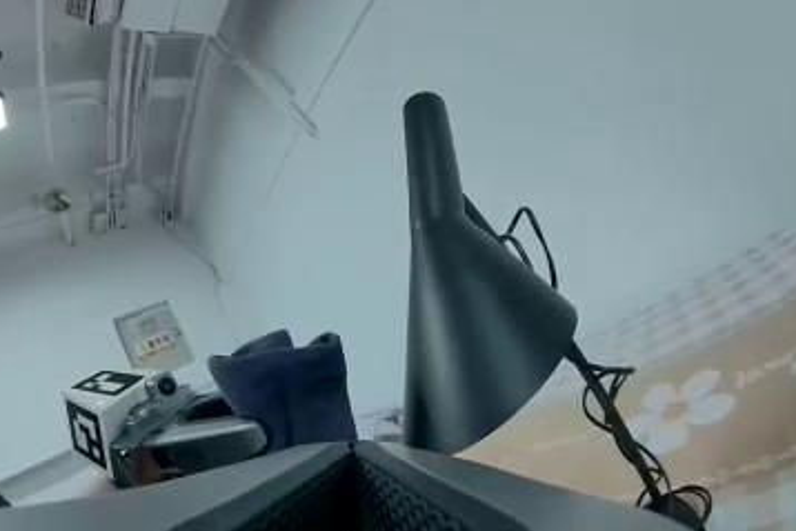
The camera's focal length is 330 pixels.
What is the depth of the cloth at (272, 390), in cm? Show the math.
Physical size ≈ 8.5 cm
Edges: (225, 398), (346, 380)
Apparent size = √((346 − 225)² + (398 − 380)²) = 122 px
Depth = focal length × physical size / apparent size = 330 × 8.5 / 122 = 23.0 cm
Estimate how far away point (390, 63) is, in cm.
114.8
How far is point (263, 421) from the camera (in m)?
0.217
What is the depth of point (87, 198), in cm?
225.4
